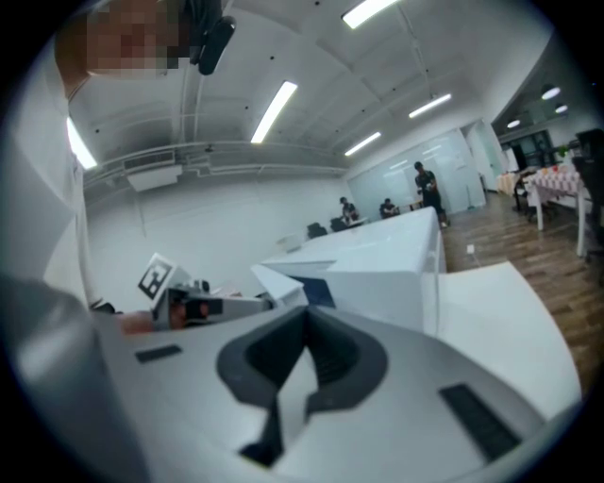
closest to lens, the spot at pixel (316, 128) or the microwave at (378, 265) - the microwave at (378, 265)
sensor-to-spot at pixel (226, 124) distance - 2.31 m
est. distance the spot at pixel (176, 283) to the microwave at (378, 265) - 0.24 m
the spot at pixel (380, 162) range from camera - 4.38 m
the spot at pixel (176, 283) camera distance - 0.15 m
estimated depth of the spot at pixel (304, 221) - 4.10 m
